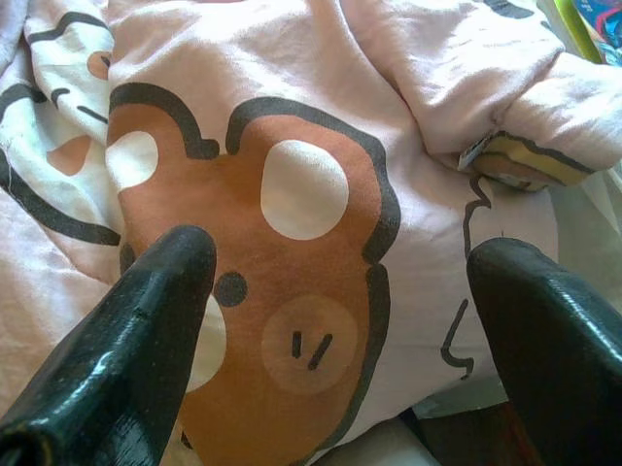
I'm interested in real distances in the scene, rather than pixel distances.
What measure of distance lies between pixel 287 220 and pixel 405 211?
5.1 centimetres

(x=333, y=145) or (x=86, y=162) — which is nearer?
(x=333, y=145)

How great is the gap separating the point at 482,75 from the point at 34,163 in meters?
0.234

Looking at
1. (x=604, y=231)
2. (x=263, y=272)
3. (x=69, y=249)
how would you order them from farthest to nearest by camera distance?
(x=604, y=231) > (x=69, y=249) > (x=263, y=272)

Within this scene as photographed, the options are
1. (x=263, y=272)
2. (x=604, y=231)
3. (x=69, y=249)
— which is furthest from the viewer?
(x=604, y=231)

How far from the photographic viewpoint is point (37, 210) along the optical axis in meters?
0.203

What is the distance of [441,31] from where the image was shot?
18.6cm

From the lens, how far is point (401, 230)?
166 millimetres

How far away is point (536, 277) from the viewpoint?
0.243ft

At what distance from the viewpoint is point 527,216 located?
20.1 cm

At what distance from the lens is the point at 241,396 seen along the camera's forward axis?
17.1 centimetres

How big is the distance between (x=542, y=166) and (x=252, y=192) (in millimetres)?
126

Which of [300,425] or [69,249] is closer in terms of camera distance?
[300,425]

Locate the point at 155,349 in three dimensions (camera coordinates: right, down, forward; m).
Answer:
(-0.026, 0.019, 0.064)

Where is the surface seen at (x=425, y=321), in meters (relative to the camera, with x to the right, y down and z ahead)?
(0.053, 0.041, 0.182)

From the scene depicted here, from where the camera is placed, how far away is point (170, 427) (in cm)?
7.4

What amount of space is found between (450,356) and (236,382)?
0.104 m

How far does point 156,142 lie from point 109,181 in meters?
0.039

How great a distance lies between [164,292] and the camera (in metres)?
0.069

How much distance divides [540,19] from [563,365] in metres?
0.192

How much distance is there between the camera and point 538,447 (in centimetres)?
7.3

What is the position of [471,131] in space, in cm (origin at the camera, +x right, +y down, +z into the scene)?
(7.2, -4.6, 17.4)

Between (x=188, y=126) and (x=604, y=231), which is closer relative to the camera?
(x=188, y=126)
